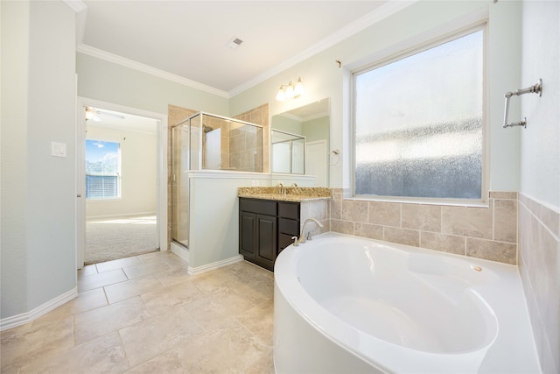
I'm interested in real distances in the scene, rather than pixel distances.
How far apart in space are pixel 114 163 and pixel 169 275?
5.27 m

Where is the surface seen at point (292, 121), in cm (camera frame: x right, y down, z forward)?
(17, -87, 286)

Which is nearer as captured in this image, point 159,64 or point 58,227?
point 58,227

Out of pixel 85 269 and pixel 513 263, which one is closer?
pixel 513 263

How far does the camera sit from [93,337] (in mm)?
1388

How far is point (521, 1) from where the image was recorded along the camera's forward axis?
1.40 m

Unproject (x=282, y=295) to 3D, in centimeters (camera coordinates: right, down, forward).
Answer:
(1, 50, 100)

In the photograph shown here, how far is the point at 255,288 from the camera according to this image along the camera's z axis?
6.81ft

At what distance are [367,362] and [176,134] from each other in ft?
11.2

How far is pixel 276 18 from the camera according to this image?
2.14m

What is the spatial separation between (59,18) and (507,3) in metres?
3.40

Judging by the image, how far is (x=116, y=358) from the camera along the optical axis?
1.22 metres

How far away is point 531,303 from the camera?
84 cm

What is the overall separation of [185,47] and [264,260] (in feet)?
8.85

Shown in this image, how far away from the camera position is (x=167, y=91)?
322 cm

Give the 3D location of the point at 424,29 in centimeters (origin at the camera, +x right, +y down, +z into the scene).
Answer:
(120, -130, 179)

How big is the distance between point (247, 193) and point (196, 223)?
733 mm

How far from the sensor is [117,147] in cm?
602

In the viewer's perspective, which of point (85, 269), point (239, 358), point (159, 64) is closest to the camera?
point (239, 358)

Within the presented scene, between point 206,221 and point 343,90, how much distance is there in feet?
6.91

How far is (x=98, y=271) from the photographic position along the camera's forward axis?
95.7 inches

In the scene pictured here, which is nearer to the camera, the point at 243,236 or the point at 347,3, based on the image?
the point at 347,3

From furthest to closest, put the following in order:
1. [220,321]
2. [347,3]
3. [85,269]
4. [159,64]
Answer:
[159,64], [85,269], [347,3], [220,321]
